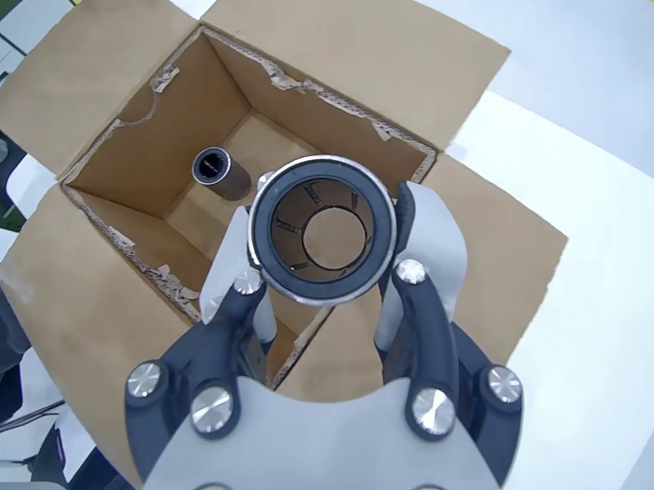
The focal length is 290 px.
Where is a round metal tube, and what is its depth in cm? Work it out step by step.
Location: (230, 186)
Endpoints: (199, 154), (243, 197)
Span in pixels = sqrt((243 - 199)^2 + (197 - 154)^2) = 62 px
Physical span: about 7.9 cm
Depth = focal length * physical span / span in pixels = 290 * 7.9 / 62 = 37.0 cm
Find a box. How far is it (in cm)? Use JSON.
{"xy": [306, 58], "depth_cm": 28.1}
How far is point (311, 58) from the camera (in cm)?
28.0
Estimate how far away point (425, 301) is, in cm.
7.6
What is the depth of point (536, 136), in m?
0.391
